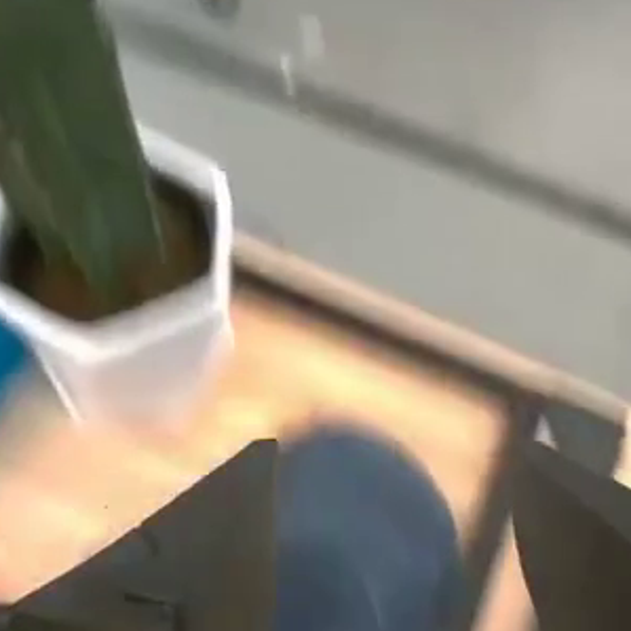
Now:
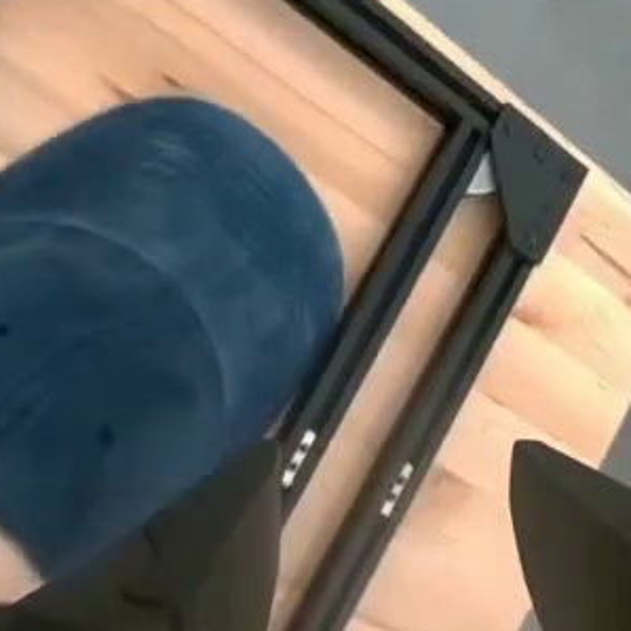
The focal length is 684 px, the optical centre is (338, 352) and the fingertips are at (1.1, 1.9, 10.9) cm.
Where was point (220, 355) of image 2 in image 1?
[370, 594]
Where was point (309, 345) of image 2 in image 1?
[435, 578]
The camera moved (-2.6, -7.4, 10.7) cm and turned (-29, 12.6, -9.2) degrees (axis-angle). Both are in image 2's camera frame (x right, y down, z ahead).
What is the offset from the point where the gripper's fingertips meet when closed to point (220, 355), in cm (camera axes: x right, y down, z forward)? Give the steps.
Same point in image 1: (370, 594)
Lens distortion: small
With the camera's turn undone = (370, 594) rotated by (29, -12.6, 9.2) degrees = (207, 228)
Parallax in y = 228 − 355 = -127 px
Pixels from centre = 228 − 352 = -124 px
Depth = (focal length × move down − pixels from centre × move ahead) / parallax = (684 × (-7.4) − (-124) × 10.7) / (-127) = (-5061.6 − (-1326.8)) / (-127) = -3734.8 / (-127) = 29.4 cm
Right of the camera = (x − centre x) × depth / focal length = (220 − 338) × 29.4 / 684 = -5.1 cm
Down from the camera = (y − centre y) × depth / focal length = (355 − 352) × 29.4 / 684 = 0.1 cm
From the fingertips = (right, down, depth) − fingertips = (-5.1, 0.1, 29.4) − (1.1, 1.9, 10.9) = (-6.2, -1.8, 18.5) cm
Would closing now pinch that exact spot? no
